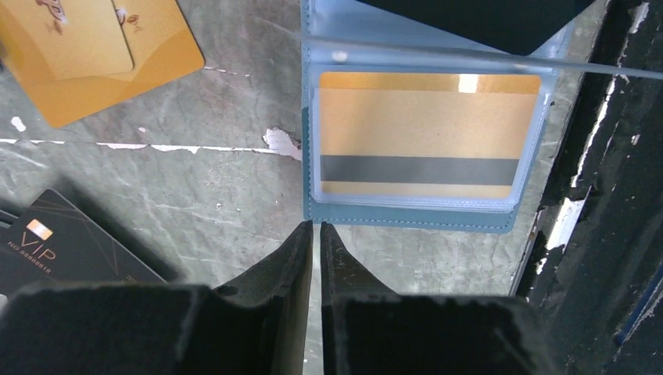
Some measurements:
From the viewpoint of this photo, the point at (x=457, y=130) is 0.139 m away.
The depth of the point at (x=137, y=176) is 0.170 m.
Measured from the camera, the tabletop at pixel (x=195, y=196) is 0.174 m away.
